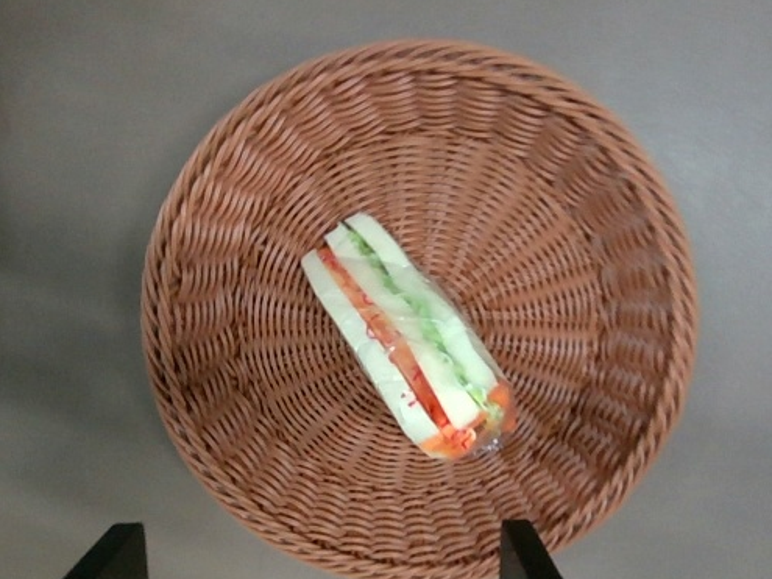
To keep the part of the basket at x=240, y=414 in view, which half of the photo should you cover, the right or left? Right.
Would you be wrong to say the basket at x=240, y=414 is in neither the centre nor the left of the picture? Yes.
